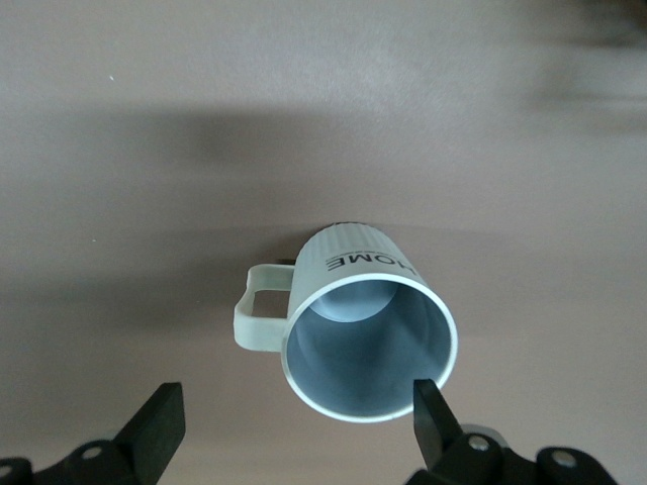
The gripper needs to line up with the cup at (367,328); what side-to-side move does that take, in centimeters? right 4.0cm
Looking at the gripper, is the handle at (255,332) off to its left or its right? left
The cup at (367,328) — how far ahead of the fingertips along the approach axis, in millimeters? 102mm
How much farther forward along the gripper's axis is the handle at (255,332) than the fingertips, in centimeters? 3.1cm
